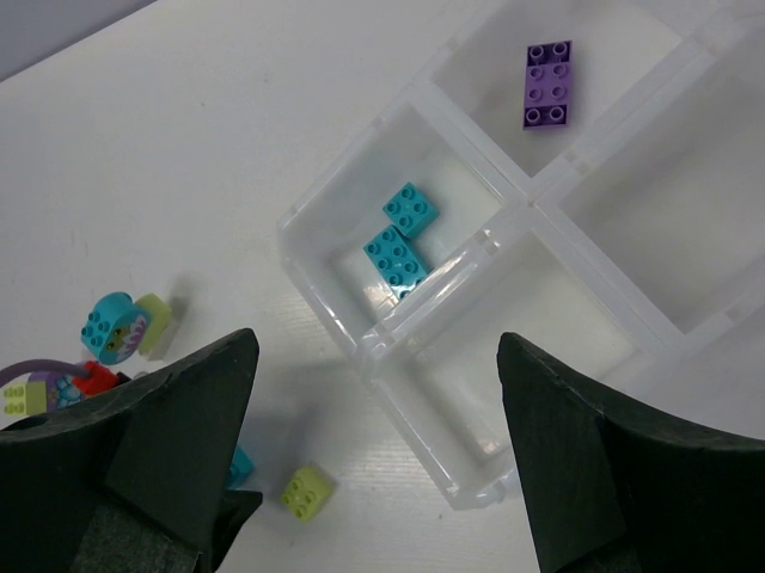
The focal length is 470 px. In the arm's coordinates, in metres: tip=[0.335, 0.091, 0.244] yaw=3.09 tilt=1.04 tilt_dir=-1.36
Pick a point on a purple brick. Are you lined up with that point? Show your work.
Purple brick: at (549, 84)
Where the gripper would land if lowered straight down: (510, 337)
Gap right in the image ≈ 0.038 m
Gap up in the image ≈ 0.179 m
Image right, in the arm's axes = (cos(yaw), sin(yaw)) = (cos(3.09), sin(3.09)) = (-0.999, 0.052)
Image up, in the arm's axes = (-sin(yaw), cos(yaw)) = (-0.052, -0.999)
Move = gap right × image right + gap up × image up = 0.038 × (-0.999, 0.052) + 0.179 × (-0.052, -0.999) = (-0.047, -0.177) m
Goal = tip + move = (0.335, 0.091) + (-0.047, -0.177) = (0.288, -0.086) m
Length of the move = √((-0.047)² + (-0.177)²) = 0.183 m
Lined up (within 0.02 m)? 0.183 ≥ 0.02, so no
